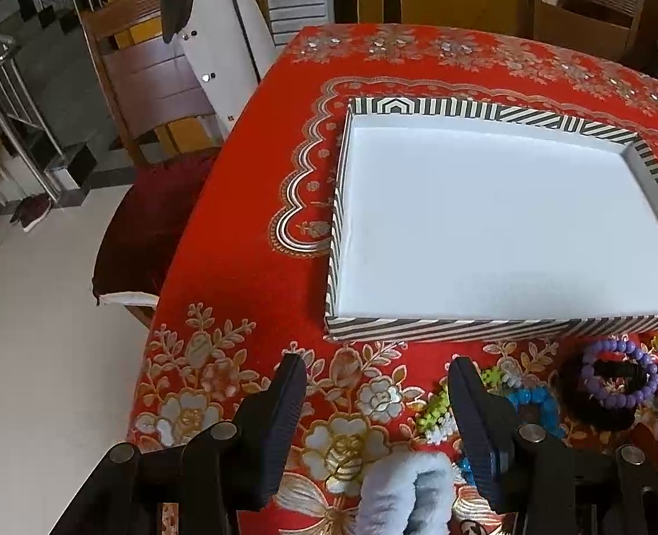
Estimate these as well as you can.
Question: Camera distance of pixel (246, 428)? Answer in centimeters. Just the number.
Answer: 8.2

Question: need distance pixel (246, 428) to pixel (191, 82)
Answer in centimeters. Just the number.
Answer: 89.7

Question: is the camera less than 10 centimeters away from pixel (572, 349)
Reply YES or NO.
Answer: NO

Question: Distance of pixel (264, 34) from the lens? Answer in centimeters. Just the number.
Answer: 72.5

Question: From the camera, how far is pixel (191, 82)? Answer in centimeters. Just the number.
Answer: 75.3

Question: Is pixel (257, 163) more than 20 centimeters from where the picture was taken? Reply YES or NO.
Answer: YES

